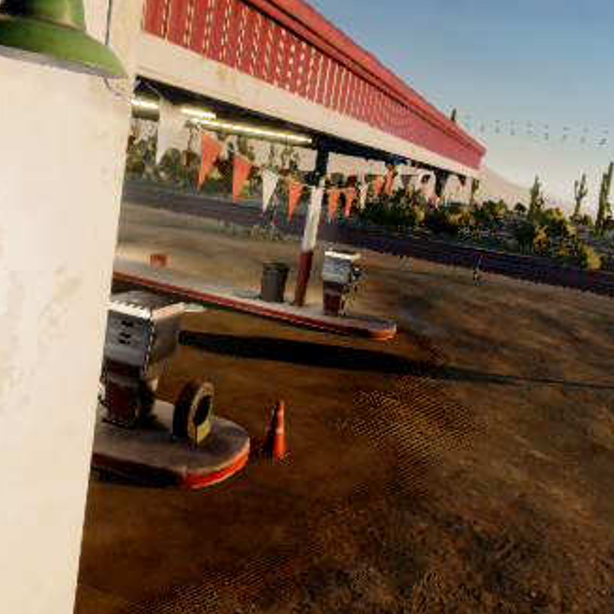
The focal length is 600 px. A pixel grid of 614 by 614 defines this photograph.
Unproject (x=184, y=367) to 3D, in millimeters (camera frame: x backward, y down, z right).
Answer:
(-10701, 950, -1936)

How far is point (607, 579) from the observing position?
6079 millimetres

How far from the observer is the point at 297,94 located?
449 cm

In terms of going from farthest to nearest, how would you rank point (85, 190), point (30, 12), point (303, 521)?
1. point (303, 521)
2. point (85, 190)
3. point (30, 12)

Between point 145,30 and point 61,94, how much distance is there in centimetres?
61

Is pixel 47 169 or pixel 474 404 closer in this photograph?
pixel 47 169

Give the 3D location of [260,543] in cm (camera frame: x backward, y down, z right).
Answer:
(-631, 230, -40)

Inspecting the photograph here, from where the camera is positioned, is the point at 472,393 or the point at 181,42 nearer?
the point at 181,42

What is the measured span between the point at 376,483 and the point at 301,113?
4.87 m

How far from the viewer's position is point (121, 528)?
6.34 m

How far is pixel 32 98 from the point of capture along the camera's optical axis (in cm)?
244

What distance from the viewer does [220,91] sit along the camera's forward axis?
3539 millimetres

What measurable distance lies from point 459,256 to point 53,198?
84.3ft

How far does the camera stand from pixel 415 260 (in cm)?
2431

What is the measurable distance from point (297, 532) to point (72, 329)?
4285mm

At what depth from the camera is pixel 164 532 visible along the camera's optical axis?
6.33 meters

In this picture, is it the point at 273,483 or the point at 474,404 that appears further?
the point at 474,404

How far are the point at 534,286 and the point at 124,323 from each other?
17.9 metres

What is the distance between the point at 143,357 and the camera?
296 inches

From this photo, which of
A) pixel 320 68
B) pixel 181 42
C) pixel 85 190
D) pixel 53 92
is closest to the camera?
pixel 53 92

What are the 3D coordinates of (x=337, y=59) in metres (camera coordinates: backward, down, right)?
(-4.80, -2.04, 0.26)

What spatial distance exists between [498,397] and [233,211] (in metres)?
23.5

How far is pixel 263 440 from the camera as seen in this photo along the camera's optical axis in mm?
8050
